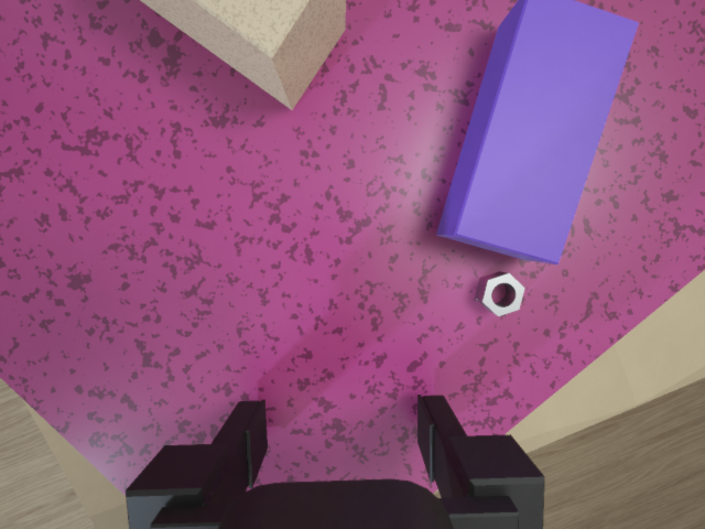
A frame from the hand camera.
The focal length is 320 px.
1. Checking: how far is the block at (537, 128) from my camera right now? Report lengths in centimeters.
around 11.3cm
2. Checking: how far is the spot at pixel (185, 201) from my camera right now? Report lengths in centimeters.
around 13.4cm
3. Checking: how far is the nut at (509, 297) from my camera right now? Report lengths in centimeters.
around 13.9cm
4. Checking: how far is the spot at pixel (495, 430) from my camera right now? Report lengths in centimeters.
around 14.9cm
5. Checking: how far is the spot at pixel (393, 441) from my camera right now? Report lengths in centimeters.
around 14.7cm
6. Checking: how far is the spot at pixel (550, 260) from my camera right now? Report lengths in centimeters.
around 11.8cm
